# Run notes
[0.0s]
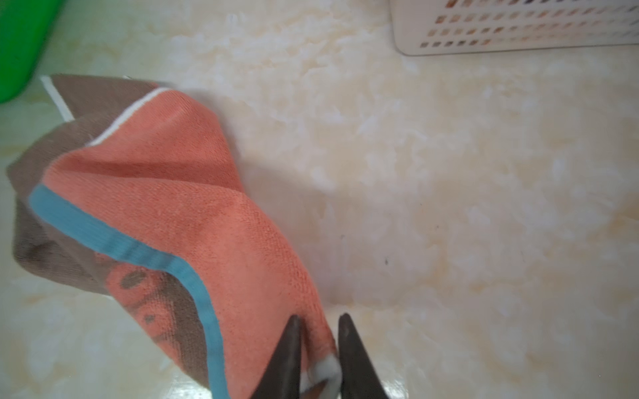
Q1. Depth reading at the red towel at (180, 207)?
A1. 135 mm.

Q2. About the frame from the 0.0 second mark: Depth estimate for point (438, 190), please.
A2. 187 mm.

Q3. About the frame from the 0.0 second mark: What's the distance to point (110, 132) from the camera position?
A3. 167 mm.

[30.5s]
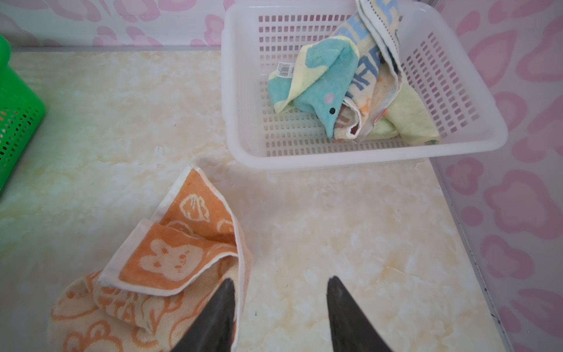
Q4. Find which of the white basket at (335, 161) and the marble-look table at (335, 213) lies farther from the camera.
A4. The marble-look table.

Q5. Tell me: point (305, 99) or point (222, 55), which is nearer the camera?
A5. Point (222, 55).

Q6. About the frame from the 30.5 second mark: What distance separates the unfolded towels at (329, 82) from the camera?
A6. 292 mm.

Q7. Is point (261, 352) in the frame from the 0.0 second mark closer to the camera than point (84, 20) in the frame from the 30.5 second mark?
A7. Yep.

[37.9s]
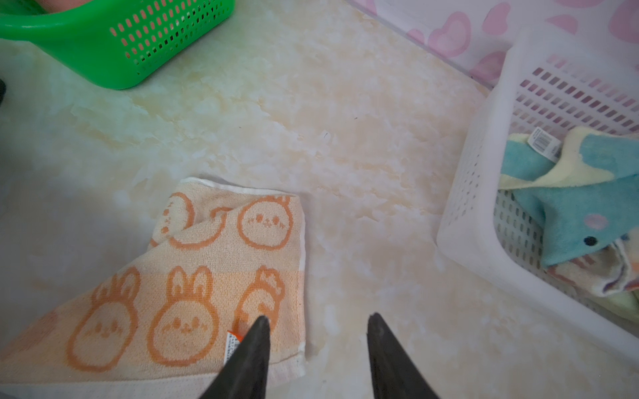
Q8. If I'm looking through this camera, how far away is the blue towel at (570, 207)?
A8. 220 mm.

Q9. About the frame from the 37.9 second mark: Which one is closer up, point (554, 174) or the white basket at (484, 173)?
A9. The white basket at (484, 173).

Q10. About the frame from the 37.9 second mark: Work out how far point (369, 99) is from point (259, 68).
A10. 146 mm.

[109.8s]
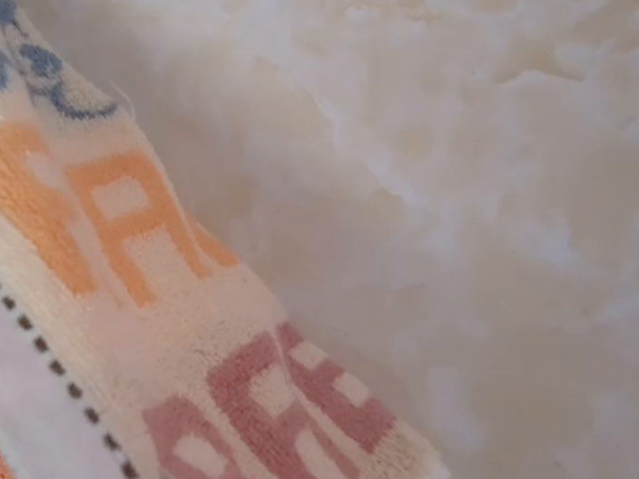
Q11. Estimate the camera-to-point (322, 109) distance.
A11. 213 mm.

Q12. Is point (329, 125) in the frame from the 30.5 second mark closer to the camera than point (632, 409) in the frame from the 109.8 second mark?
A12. Nope.

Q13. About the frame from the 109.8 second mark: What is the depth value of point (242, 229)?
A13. 200 mm.

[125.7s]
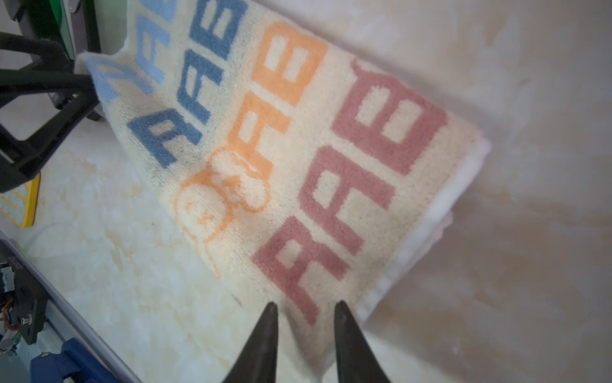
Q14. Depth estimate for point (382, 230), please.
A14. 101 mm.

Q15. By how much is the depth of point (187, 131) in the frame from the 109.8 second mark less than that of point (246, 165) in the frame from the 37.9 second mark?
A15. 41 mm.

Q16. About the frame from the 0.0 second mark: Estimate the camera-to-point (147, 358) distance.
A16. 168 mm.

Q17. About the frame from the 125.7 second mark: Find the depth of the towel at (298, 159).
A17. 117 mm.

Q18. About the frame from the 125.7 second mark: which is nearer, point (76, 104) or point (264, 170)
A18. Point (264, 170).

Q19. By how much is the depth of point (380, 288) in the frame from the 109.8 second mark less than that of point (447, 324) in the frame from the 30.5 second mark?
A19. 53 mm.

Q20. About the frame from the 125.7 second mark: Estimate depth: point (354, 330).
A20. 74 mm.

